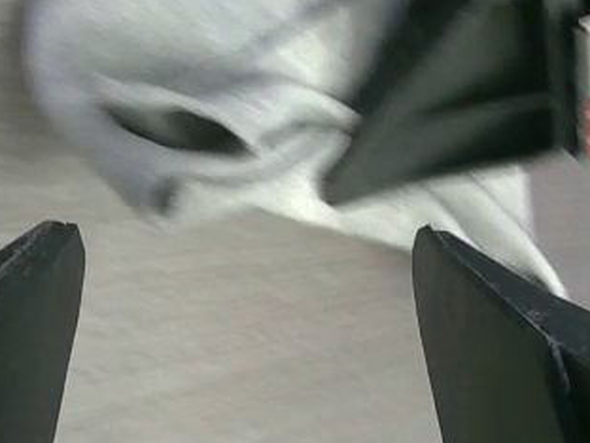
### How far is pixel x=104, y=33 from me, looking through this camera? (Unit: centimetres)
Pixel x=104, y=33 sits about 20.2 cm away.

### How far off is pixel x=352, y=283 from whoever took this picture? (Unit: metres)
Estimated at 0.295 m.

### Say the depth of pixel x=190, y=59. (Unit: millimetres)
The depth is 220 mm.

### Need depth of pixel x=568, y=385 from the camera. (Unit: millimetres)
Maybe 80 mm.

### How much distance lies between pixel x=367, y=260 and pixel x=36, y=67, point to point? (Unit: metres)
About 0.156 m apart.

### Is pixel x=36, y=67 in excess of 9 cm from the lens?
Yes.

